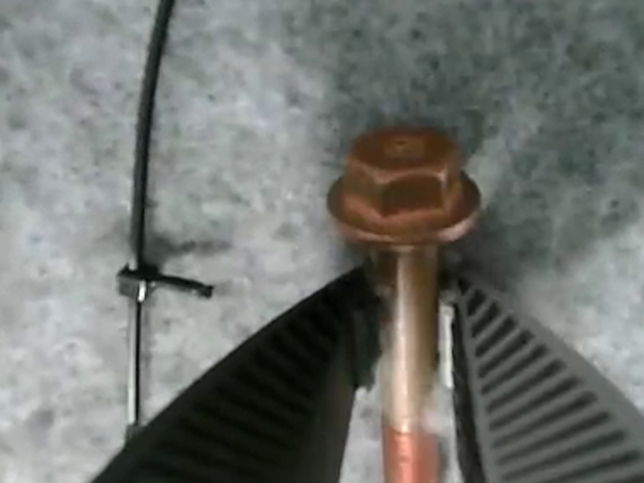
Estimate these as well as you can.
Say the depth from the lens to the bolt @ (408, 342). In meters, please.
Depth: 0.112 m.
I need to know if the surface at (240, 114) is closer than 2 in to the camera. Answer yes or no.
no
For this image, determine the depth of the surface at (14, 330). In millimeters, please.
It's about 128 mm away.
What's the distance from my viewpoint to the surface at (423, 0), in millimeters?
The depth is 94 mm.
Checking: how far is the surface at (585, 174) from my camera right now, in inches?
Looks like 4.0 in.
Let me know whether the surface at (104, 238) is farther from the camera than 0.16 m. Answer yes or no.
no
